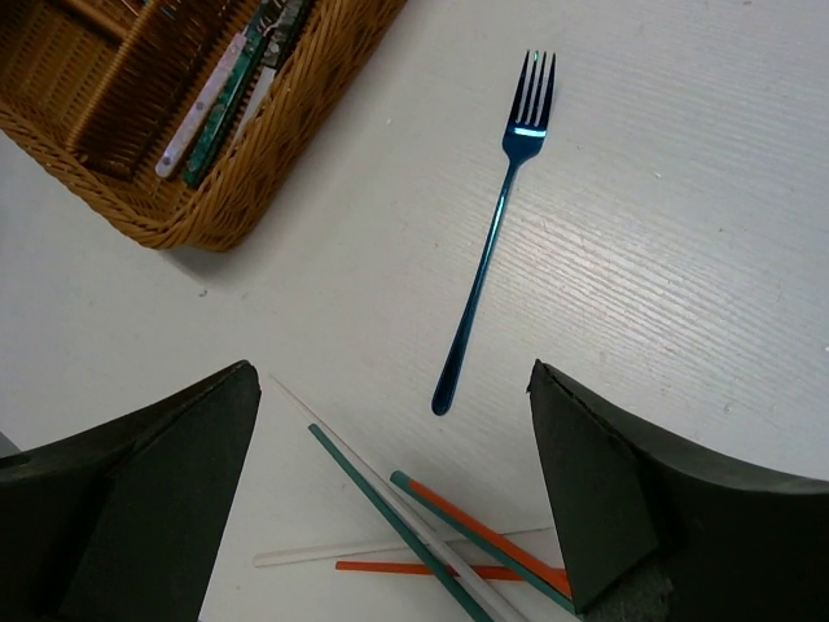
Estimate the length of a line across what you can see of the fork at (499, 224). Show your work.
Actual size ≈ 21.8 cm
Endpoints: (449, 408), (546, 55)
Size in pixels = √((546 − 449)² + (408 − 55)²) = 366 px
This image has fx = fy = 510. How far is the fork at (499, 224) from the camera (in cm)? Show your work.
Distance from the camera = focal length × actual size ÷ size in pixels = 510 × 21.8 ÷ 366 = 30.4 cm
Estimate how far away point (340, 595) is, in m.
0.31
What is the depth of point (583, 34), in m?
0.29
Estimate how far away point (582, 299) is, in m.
0.28
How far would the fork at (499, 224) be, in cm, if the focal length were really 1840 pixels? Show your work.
Distance from the camera = focal length × actual size ÷ size in pixels = 1840 × 21.8 ÷ 366 = 109.6 cm
